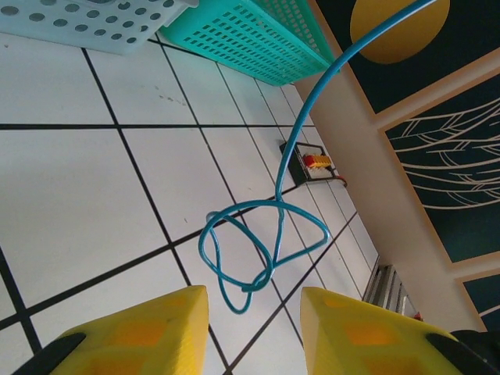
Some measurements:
- find the forward offset of the light blue basket at [115, 26] from the fingertips along the approach axis
No need to be exact.
- approximately 0.19 m
- I need to point straight at the light blue basket at [115, 26]. How much left/right, how much up/down? No need to be exact.
- left 0.10 m and up 0.08 m
- Whether the teal basket at [271, 41] is to the gripper's right.
- yes
- please estimate depth for the teal basket at [271, 41]
No need to be exact.
- approximately 0.38 m
